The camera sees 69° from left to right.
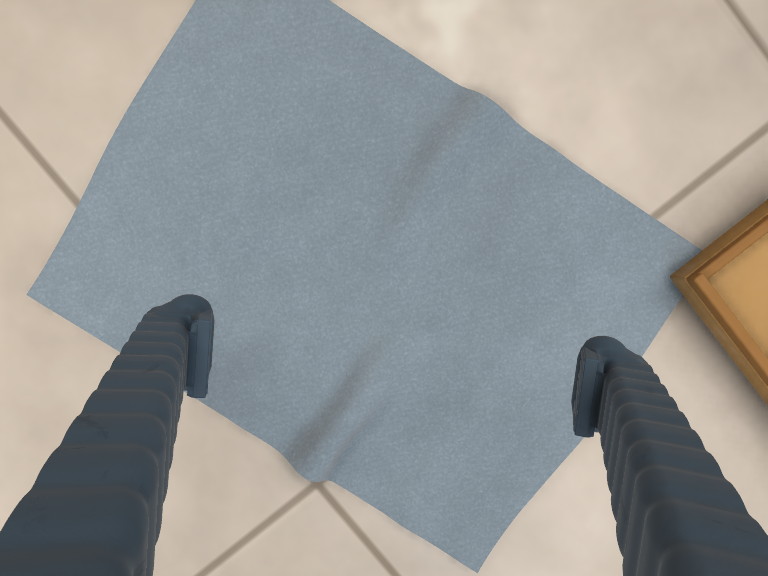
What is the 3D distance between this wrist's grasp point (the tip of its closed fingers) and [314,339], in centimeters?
12.4

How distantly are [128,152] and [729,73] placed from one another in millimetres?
433

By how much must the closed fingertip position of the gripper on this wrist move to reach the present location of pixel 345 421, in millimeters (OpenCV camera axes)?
(-33, 58, 99)

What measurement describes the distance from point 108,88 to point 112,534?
386mm

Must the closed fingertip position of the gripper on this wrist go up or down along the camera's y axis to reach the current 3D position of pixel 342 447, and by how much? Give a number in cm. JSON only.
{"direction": "down", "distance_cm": 8.0}

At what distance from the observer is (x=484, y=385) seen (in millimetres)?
414

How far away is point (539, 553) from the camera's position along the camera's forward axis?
0.427m

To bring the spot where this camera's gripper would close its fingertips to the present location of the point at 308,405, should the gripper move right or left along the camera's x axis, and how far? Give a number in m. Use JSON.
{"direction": "left", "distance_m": 0.062}

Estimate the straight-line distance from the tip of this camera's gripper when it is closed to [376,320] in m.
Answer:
0.110

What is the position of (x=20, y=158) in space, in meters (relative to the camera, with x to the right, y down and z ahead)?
(-0.262, -0.093, 0.400)

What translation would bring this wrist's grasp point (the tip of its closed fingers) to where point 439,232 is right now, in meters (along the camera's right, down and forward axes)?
(0.035, -0.078, 0.103)

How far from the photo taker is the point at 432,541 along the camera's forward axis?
425 mm

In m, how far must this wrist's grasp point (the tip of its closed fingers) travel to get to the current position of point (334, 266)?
0.125

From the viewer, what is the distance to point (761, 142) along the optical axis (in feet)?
1.311

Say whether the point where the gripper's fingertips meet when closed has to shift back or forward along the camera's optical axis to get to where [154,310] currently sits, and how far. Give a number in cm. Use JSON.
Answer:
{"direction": "back", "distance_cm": 2.6}

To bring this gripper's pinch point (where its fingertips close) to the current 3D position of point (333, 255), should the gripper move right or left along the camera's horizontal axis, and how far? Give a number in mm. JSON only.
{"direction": "left", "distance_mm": 42}

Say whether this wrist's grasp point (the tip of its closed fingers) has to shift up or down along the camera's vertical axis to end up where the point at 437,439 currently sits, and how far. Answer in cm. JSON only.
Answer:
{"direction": "down", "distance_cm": 7.6}

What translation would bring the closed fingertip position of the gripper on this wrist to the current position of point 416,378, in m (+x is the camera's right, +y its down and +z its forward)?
(0.019, 0.030, 0.113)

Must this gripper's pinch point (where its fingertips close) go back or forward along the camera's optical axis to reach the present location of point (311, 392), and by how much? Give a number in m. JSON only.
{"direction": "forward", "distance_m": 0.114}

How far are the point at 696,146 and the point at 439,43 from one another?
0.653 ft
